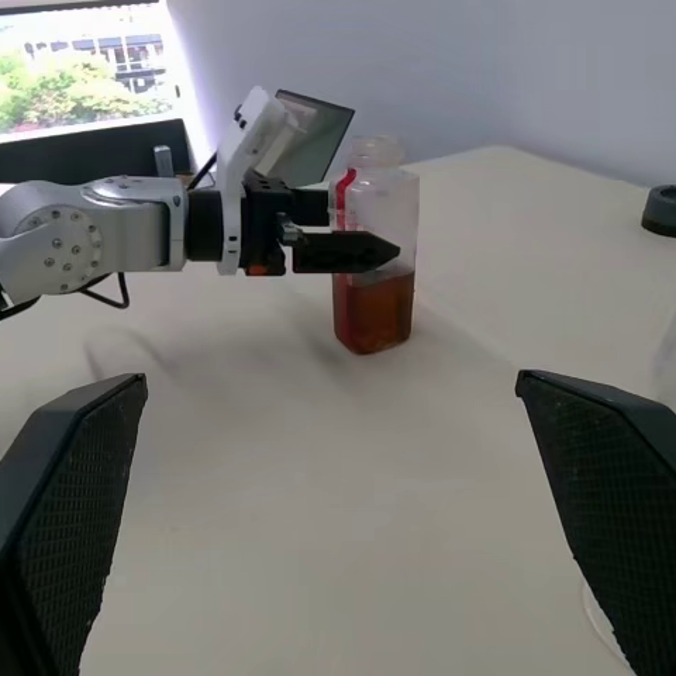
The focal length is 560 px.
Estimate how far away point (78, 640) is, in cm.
6.9
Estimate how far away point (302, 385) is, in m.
0.397
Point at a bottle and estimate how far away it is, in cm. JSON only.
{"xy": [373, 197], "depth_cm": 36.8}
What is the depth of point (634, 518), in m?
0.070
